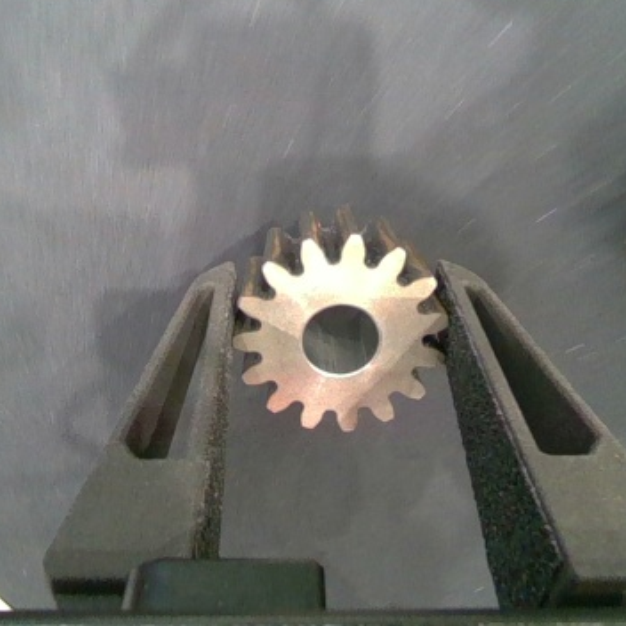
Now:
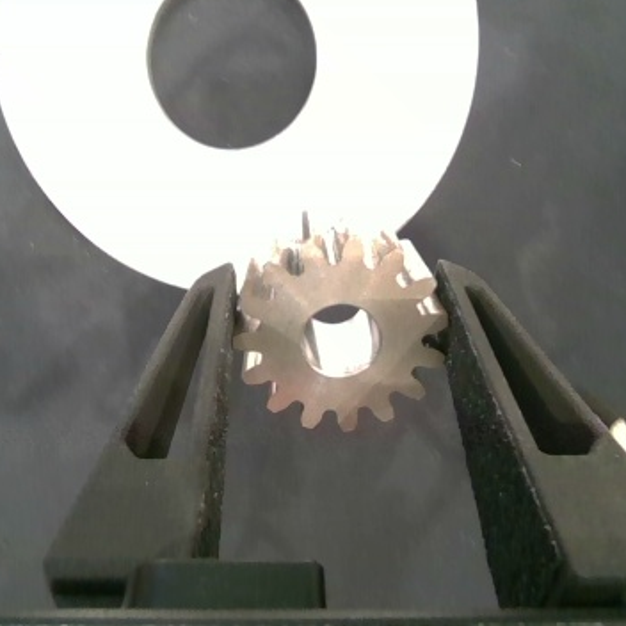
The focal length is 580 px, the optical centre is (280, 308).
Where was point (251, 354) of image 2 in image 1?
moved
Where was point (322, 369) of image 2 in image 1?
moved
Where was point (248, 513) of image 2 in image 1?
hidden
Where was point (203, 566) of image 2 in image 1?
on the gripper
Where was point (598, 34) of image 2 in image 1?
out of view
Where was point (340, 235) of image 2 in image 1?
moved
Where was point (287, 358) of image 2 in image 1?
moved
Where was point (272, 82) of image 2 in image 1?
out of view
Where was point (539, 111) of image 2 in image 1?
out of view
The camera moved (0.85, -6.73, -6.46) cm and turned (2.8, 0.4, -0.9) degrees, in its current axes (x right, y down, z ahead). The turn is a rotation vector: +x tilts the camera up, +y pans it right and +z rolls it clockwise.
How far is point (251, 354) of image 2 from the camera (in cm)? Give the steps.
Same point in image 1: it moved, so can't triangulate
Depth: about 11.4 cm
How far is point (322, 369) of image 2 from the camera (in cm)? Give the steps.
Same point in image 1: it moved, so can't triangulate
Depth: about 11.3 cm
